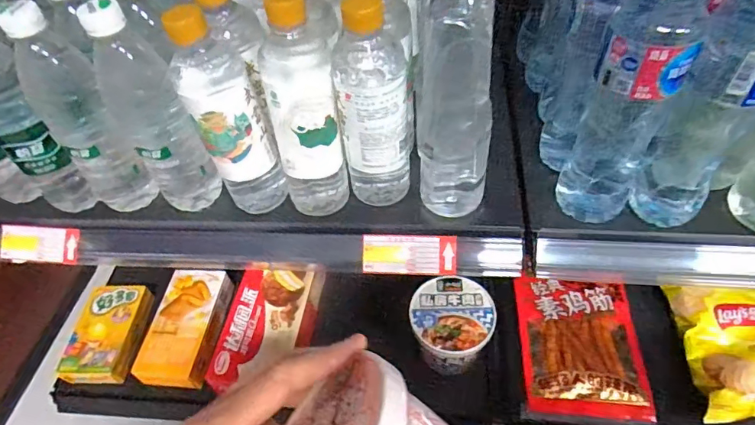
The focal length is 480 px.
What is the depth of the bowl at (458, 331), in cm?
68.1
